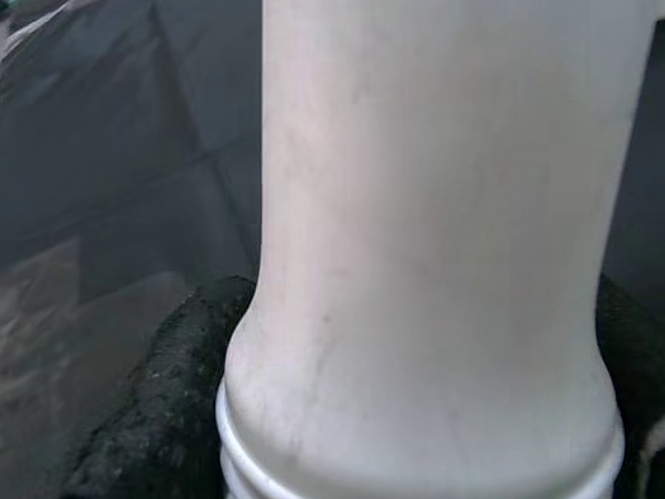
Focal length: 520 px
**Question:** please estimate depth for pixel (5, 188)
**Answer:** 27.7 cm

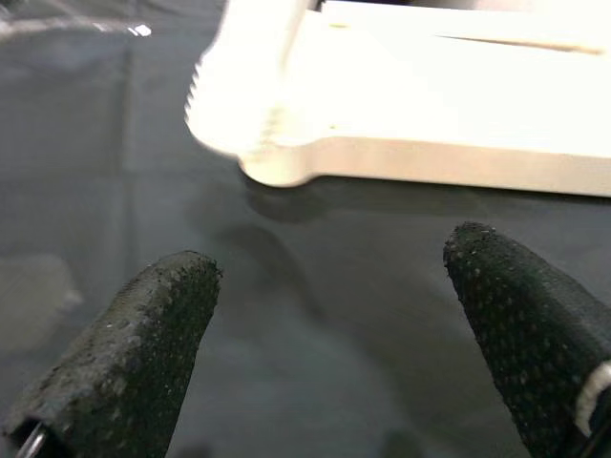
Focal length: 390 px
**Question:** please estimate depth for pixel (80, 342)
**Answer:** 6.3 cm

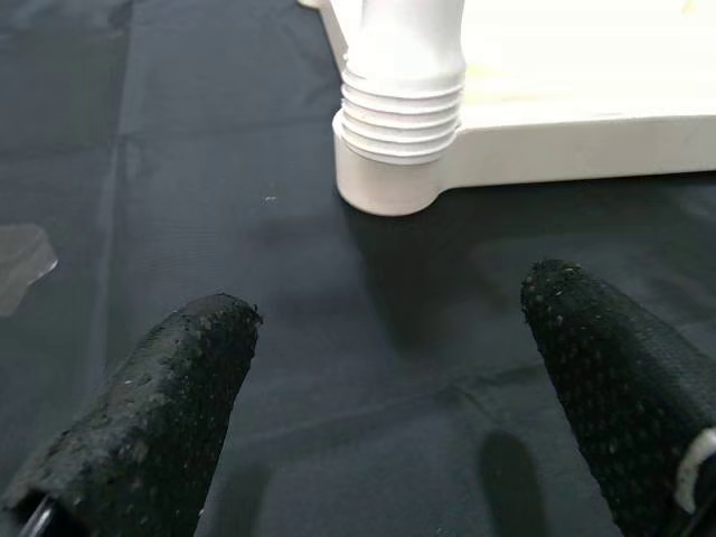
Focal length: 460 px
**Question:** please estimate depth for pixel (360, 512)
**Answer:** 14.1 cm

